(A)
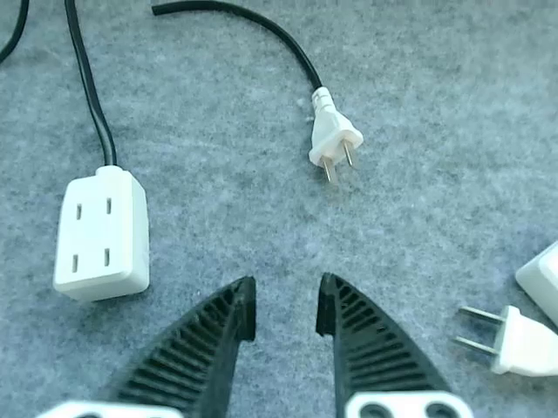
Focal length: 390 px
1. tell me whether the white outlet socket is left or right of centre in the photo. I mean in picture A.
left
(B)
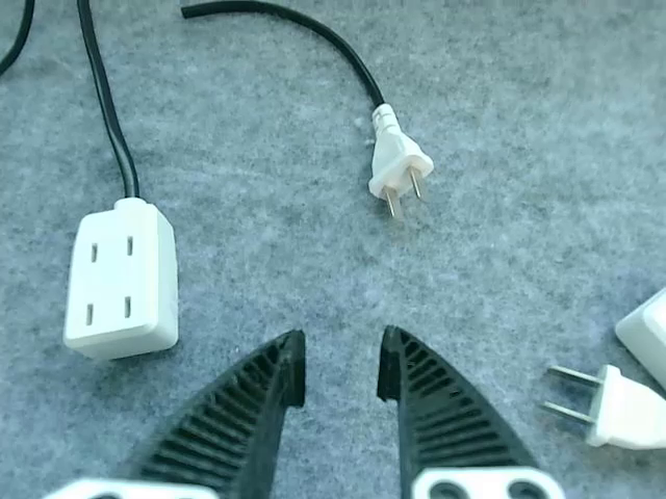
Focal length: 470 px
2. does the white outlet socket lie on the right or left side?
left
